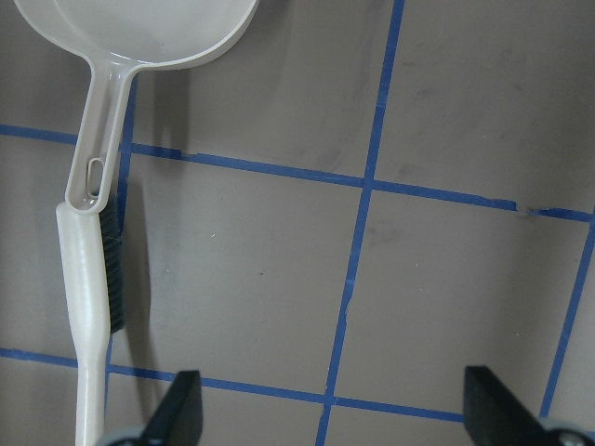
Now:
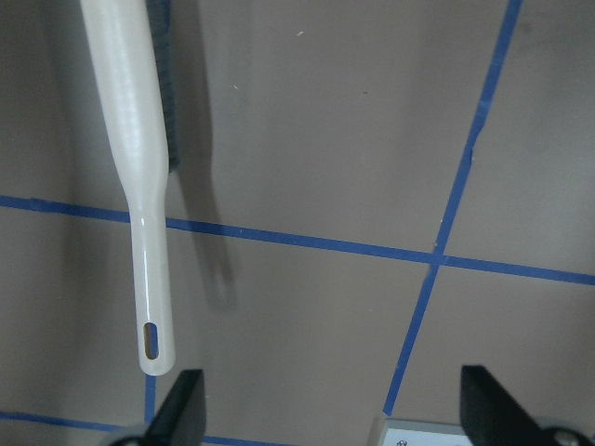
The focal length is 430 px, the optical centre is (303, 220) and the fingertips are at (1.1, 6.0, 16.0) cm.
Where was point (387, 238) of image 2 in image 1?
[287, 382]
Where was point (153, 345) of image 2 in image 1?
out of view
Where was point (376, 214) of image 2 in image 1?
[277, 362]
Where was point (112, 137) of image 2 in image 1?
[71, 314]
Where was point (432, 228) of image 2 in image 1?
[322, 374]
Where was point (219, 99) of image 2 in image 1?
[156, 279]
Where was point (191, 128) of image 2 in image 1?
[135, 298]
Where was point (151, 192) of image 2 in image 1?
[94, 352]
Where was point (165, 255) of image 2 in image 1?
[101, 399]
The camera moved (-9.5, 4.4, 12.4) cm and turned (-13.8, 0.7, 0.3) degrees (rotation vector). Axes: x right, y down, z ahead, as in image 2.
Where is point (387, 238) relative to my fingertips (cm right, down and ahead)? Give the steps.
Same point in image 1: (287, 382)
Lens distortion: small
Without the rotation = (287, 382) rotated by (13.8, -0.7, -0.3) degrees = (283, 272)
Shift in x = 283 - 387 = -104 px
Pixels from centre = 283 - 303 = -20 px
Depth = (focal length * move right - pixels from centre * move ahead) / shift = (430 * (-9.5) - (-20) * 12.4) / (-104) = (-4085 - (-248)) / (-104) = -3837 / (-104) = 36.9 cm
Right of the camera = (x - centre x) * depth / focal length = (387 - 303) * 36.9 / 430 = 7.2 cm
Down from the camera = (y - centre y) * depth / focal length = (238 - 220) * 36.9 / 430 = 1.5 cm
Offset = (right, down, depth) - fingertips = (7.2, 1.5, 36.9) - (1.1, 6.0, 16.0) = (6.1, -4.5, 20.9) cm
Would closing now pinch that exact spot? no
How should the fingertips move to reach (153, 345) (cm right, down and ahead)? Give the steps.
Same point in image 1: out of view, so can't triangulate
Depth ≈ 31.0 cm
Right of the camera = (x - centre x) * depth / focal length = (153 - 303) * 31.0 / 430 = -10.8 cm
Down from the camera = (y - centre y) * depth / focal length = (345 - 220) * 31.0 / 430 = 9.0 cm
Offset = (right, down, depth) - fingertips = (-10.8, 9.0, 31.0) - (1.1, 6.0, 16.0) = (-11.9, 3.0, 15.0) cm
Would closing now pinch that exact spot? no
